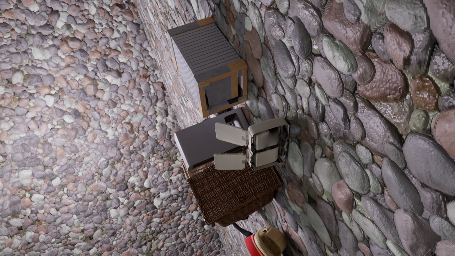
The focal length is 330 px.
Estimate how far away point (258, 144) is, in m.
0.763
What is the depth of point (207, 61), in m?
0.895
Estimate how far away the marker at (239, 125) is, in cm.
118.2
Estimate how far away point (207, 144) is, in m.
1.010
